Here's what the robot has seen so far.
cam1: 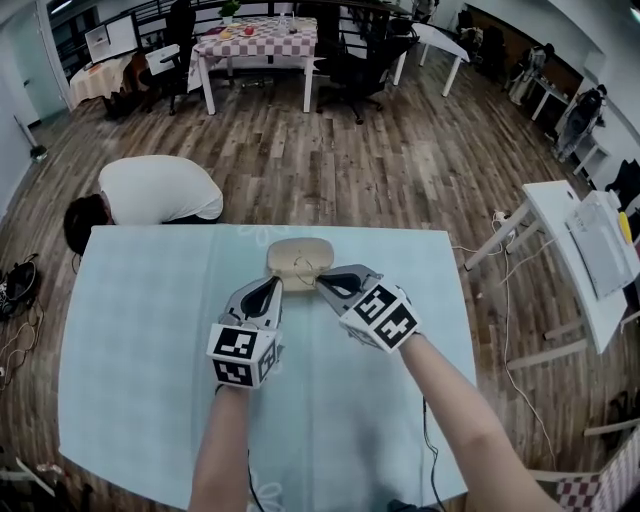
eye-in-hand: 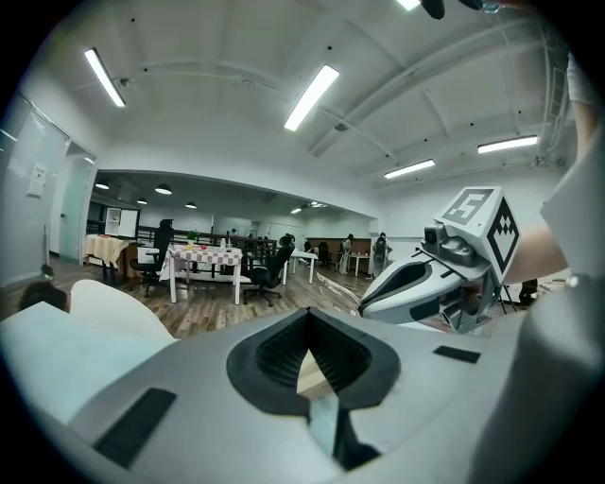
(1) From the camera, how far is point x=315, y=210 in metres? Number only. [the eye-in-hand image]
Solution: 5.25
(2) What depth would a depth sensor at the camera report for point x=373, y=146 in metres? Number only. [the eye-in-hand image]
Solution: 2.82
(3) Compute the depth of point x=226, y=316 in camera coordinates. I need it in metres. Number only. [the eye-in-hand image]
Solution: 1.48
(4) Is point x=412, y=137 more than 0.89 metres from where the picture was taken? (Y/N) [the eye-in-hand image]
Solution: Y
